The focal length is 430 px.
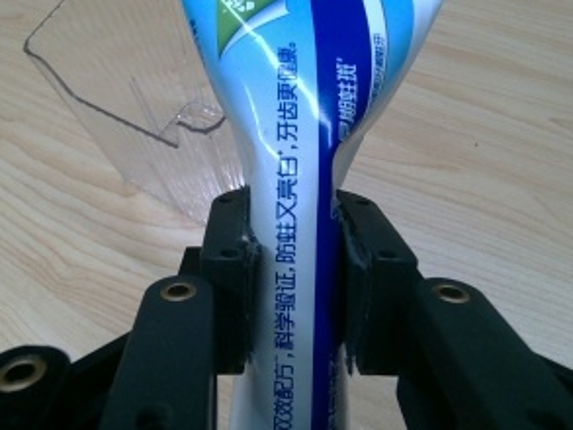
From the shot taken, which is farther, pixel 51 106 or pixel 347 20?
pixel 51 106

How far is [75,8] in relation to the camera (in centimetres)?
19.3

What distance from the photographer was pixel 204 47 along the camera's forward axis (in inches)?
3.46

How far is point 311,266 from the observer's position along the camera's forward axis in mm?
85

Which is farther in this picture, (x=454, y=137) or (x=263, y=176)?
(x=454, y=137)

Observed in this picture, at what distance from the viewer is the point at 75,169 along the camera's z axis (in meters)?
0.275

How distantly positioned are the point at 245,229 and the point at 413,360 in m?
0.040

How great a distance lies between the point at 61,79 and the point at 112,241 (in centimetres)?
9.6

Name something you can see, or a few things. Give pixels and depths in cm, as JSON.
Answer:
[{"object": "blue-and-white plastic toothpaste tube", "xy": [311, 172], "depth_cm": 8.5}]

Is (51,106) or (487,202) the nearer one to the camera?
(487,202)

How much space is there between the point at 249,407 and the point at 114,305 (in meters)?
0.165

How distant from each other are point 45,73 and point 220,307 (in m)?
0.164

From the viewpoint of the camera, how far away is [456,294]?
0.077m

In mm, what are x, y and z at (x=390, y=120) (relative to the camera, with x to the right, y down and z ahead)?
(67, -62, 284)

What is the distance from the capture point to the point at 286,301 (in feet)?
0.277

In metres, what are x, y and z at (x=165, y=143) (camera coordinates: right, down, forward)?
(-0.051, -0.030, 0.174)

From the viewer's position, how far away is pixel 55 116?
29.9cm

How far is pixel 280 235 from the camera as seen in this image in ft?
0.278
